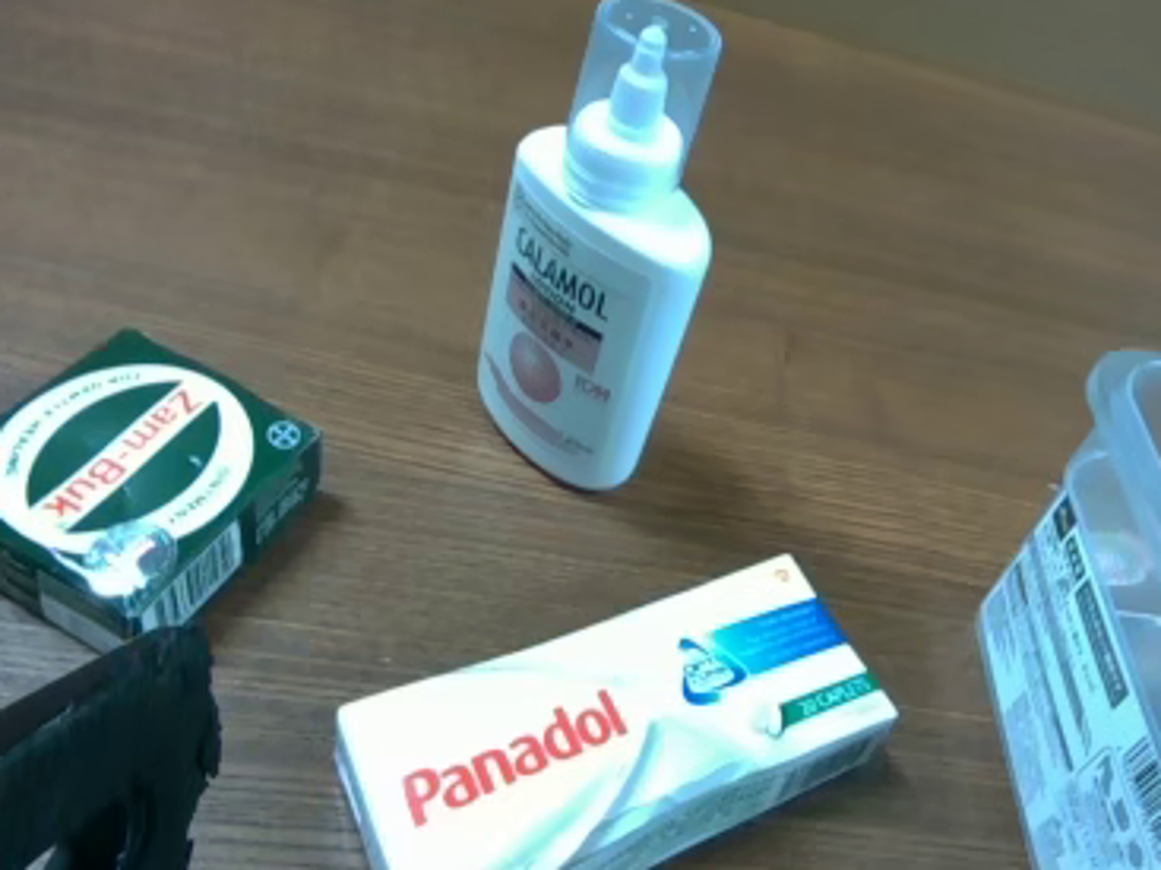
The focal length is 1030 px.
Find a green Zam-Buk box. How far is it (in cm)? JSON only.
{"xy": [105, 504], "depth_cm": 23.0}
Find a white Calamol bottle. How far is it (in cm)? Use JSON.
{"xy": [605, 248], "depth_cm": 24.9}
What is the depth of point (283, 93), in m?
0.415
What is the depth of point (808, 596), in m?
0.267
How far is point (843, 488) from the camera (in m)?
0.338
